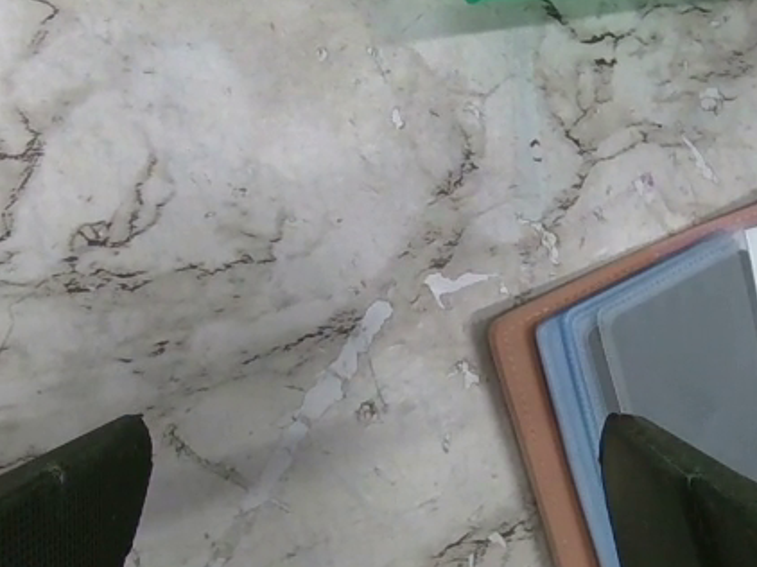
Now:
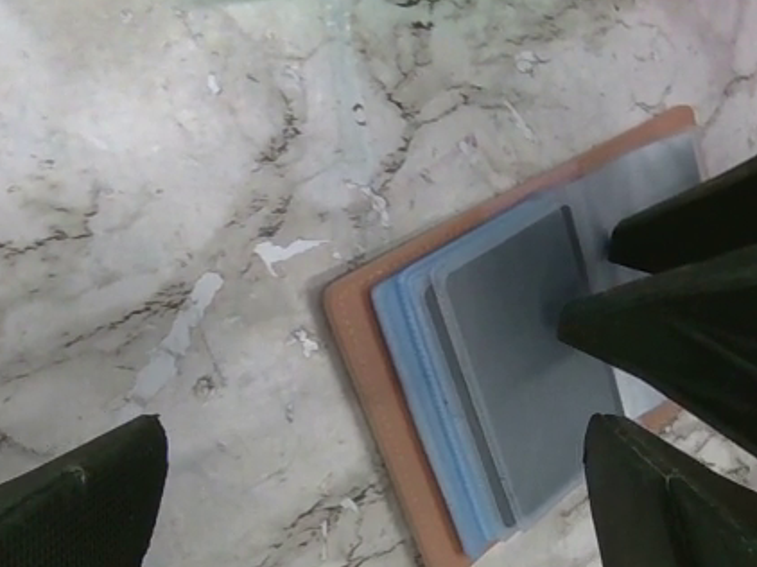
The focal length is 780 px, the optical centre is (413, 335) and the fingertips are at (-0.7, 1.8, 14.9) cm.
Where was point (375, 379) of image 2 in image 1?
[533, 416]
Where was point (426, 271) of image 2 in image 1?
[592, 312]
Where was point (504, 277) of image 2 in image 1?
[674, 324]
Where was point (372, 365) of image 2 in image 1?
[531, 402]
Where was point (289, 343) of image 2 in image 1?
[451, 374]
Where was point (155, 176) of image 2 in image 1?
[336, 206]
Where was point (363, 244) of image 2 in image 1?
[530, 280]
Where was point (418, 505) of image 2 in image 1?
[566, 546]
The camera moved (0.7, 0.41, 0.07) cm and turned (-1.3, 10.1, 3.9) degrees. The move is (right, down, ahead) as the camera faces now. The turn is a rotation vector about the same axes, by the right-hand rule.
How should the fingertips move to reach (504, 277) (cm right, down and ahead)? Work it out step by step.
Same point in image 1: (674, 324)
Lens distortion: small
Corrected for the turn = (674, 324) rotated by (1.3, -10.1, -3.9) degrees = (527, 295)
Parallax in x = 527 - 504 = 23 px
Pixels from centre = 527 - 413 = 114 px
Depth = (focal length * move right - pixels from centre * move ahead) / parallax = (780 * 0.7 - 114 * 0.07) / 23 = (546 - 7.98) / 23 = 538.02 / 23 = 23.4 cm
Right of the camera = (x - centre x) * depth / focal length = (504 - 413) * 23.4 / 780 = 2.7 cm
Down from the camera = (y - centre y) * depth / focal length = (277 - 335) * 23.4 / 780 = -1.7 cm
From the fingertips = (right, down, depth) - fingertips = (2.7, -1.7, 23.4) - (-0.7, 1.8, 14.9) = (3.4, -3.5, 8.5) cm
Between the fingers? no
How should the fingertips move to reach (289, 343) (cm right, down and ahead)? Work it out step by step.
Same point in image 1: (451, 374)
Lens distortion: small
Corrected for the turn = (451, 374) rotated by (1.3, -10.1, -3.9) degrees = (315, 358)
Parallax in x = 315 - 289 = 26 px
Pixels from centre = 315 - 413 = -98 px
Depth = (focal length * move right - pixels from centre * move ahead) / parallax = (780 * 0.7 - (-98) * 0.07) / 26 = (546 - (-6.86)) / 26 = 552.86 / 26 = 21.3 cm
Right of the camera = (x - centre x) * depth / focal length = (289 - 413) * 21.3 / 780 = -3.4 cm
Down from the camera = (y - centre y) * depth / focal length = (343 - 335) * 21.3 / 780 = 0.2 cm
From the fingertips = (right, down, depth) - fingertips = (-3.4, 0.2, 21.3) - (-0.7, 1.8, 14.9) = (-2.7, -1.6, 6.4) cm
Between the fingers? no
